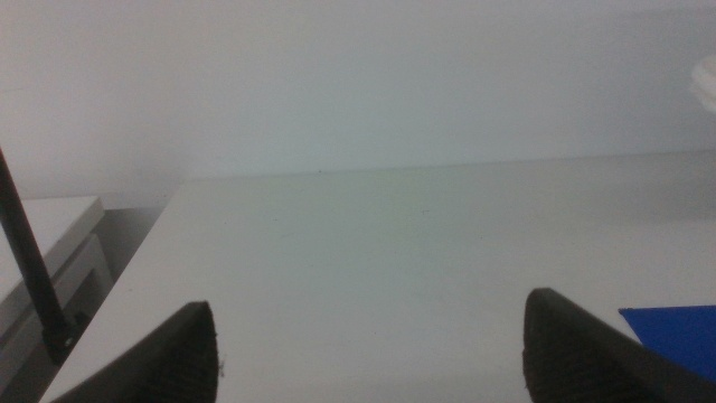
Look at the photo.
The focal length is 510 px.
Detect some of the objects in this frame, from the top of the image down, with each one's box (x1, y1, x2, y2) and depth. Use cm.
1. black metal pole: [0, 149, 76, 364], 43.6 cm
2. white cabinet: [0, 197, 113, 394], 55.2 cm
3. blue flat object: [619, 306, 716, 382], 34.8 cm

